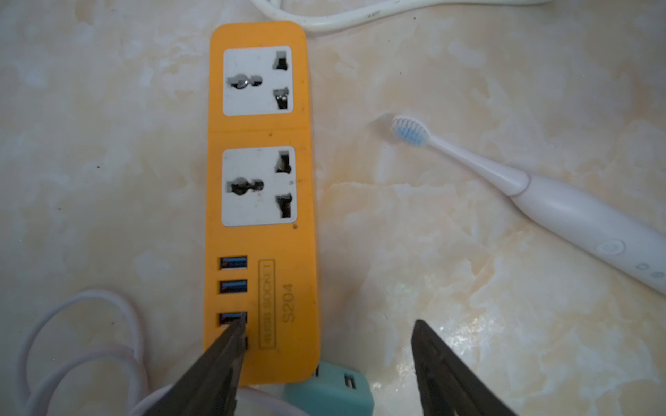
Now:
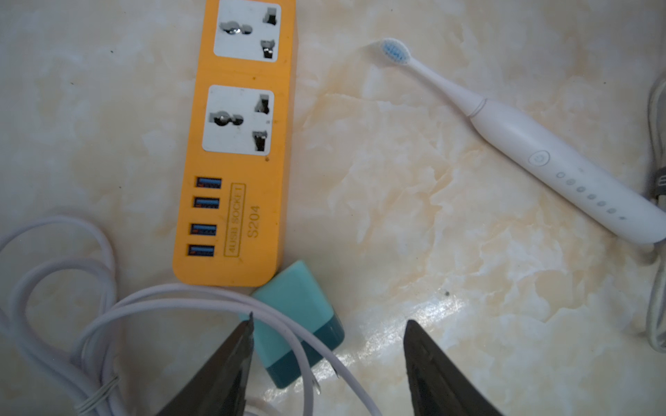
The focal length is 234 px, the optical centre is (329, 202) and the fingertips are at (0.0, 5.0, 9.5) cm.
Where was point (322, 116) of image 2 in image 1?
[331, 211]
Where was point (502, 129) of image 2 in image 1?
[557, 213]
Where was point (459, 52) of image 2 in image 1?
[487, 112]
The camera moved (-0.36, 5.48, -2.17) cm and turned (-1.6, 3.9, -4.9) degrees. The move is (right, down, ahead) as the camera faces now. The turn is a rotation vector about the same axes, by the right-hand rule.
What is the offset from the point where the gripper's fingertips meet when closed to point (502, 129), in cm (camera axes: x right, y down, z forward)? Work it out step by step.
Same point in image 1: (557, 213)
Lens distortion: small
Corrected for the turn = (557, 213) rotated by (1.6, -3.9, 4.9) degrees = (526, 224)
Shift in y = 224 - 129 = 95 px
Pixels from centre = 224 - 202 = 22 px
Depth = (focal length * move down - pixels from centre * move ahead) / shift = (234 * 5.48 - 22 * (-2.17)) / 95 = (1282.32 - (-47.74)) / 95 = 1330.06 / 95 = 14.0 cm
Right of the camera ≈ 10.4 cm
Down from the camera ≈ -4.1 cm
Offset = (right, down, depth) - fingertips = (10.4, -4.1, 14.0) - (0.0, 5.0, 9.5) = (10.4, -9.1, 4.5) cm
Between the fingers? no
